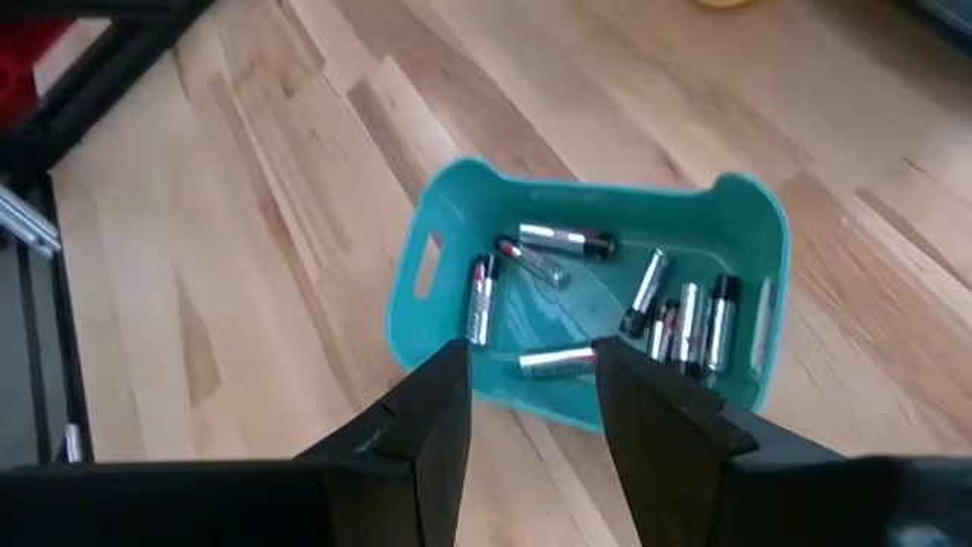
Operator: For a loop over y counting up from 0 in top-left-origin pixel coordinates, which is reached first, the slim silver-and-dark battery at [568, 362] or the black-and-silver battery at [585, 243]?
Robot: the black-and-silver battery
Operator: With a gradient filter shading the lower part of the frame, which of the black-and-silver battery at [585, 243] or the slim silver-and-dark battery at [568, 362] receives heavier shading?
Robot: the slim silver-and-dark battery
